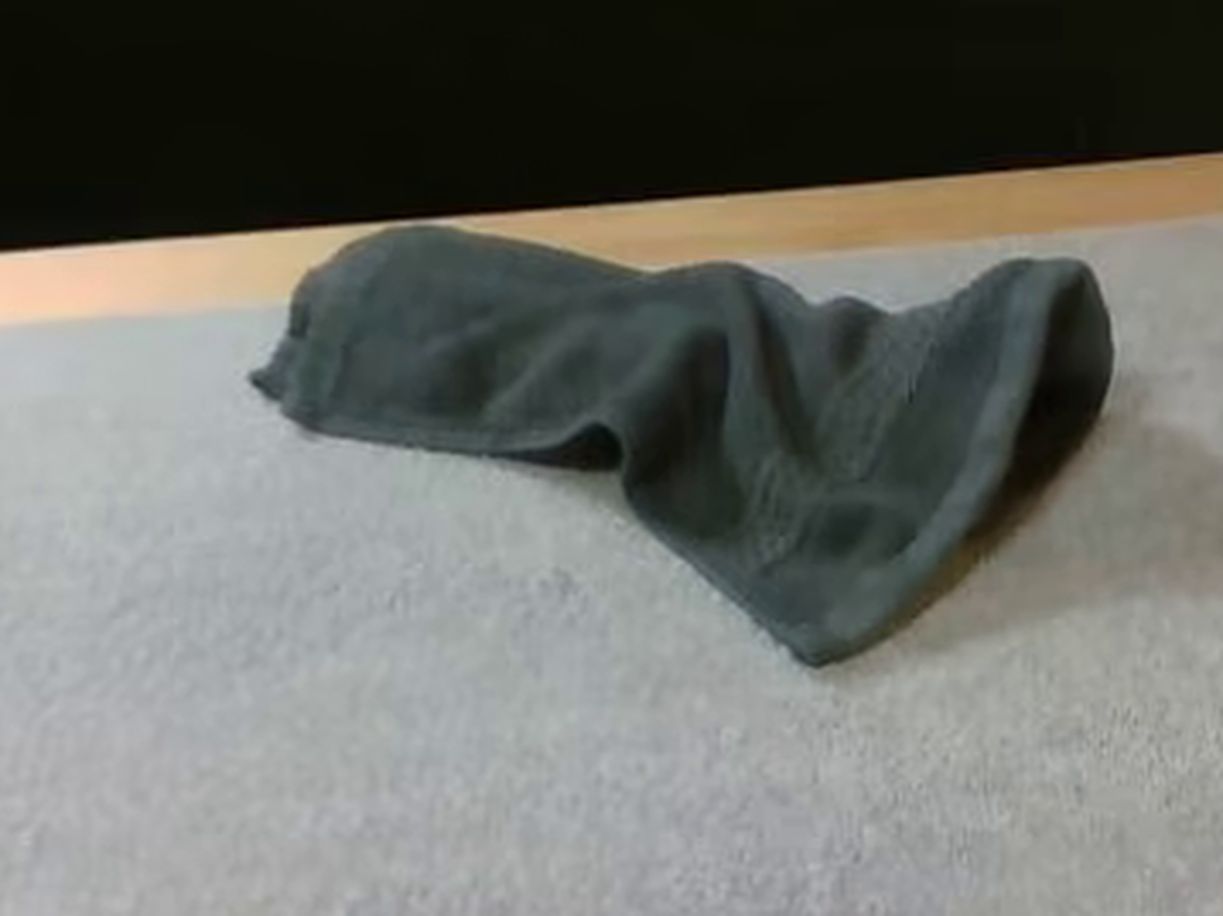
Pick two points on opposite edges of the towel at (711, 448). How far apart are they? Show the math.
Physical size ≈ 23.7 cm
Edges: (302, 426), (1053, 467)
Size in pixels = √((1053 − 302)² + (467 − 426)²) = 752 px
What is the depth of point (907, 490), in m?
0.58
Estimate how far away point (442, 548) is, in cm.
60.7
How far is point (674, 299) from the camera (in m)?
0.63
